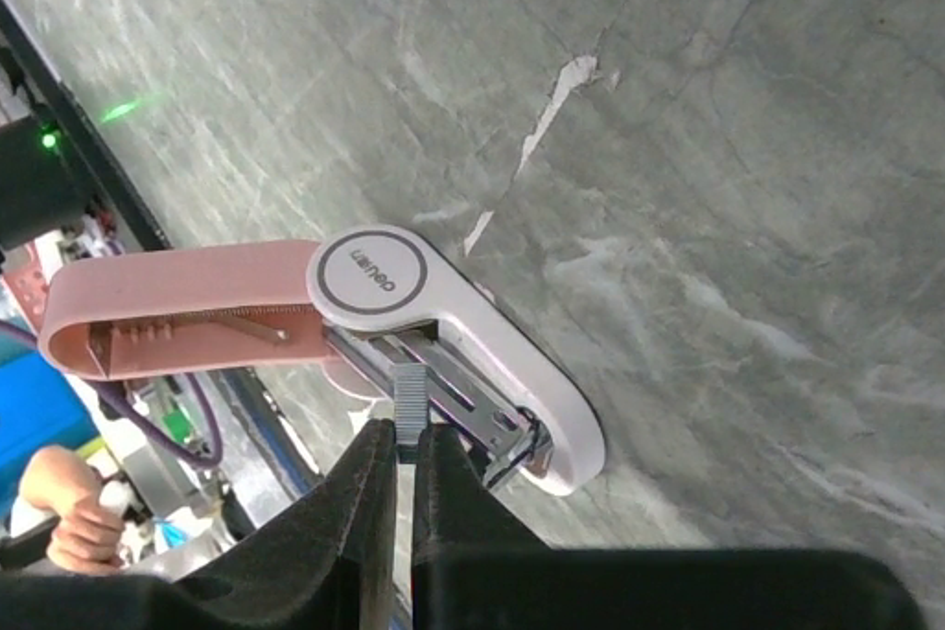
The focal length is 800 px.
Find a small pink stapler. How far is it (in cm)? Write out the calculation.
Location: (356, 303)
Edge pixels: (84, 261), (579, 392)
Span in the image = √((579 - 84)² + (392 - 261)²) = 512 px
Physical span ≈ 10.0 cm
Depth = focal length · physical span / span in the image = 800 · 10.0 / 512 = 15.6 cm
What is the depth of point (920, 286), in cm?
7.7
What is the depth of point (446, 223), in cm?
15.0
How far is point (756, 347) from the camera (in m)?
0.100
